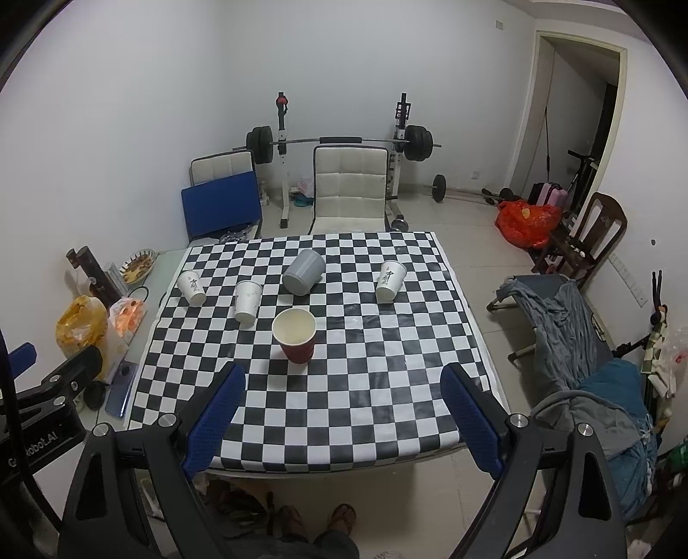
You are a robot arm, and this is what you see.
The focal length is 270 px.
Say the depth of the spot at (292,381). Roughly is fine.

0.6 metres

What's the distance to the spot at (385,129) from the camera position? Roughly is fine.

2.2 metres

What depth would a depth sensor at the camera report for the black-and-white check cloth at (366,387)? Roughly is fine.

0.6 metres

What distance separates the spot at (385,129) from the black-and-white check cloth at (366,387)? Roughly is fine.

2.4 metres

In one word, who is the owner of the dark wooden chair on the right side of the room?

Unknown

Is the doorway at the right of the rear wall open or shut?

Open

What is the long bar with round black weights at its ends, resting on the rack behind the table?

A barbell

